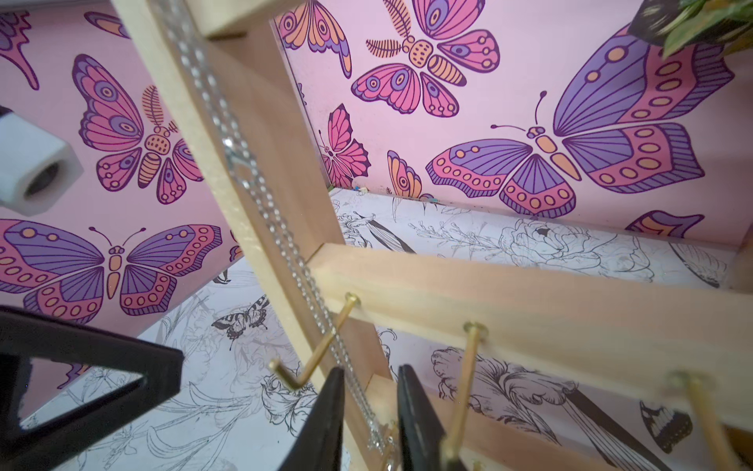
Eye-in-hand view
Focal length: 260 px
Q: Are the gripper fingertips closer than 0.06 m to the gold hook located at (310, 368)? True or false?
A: True
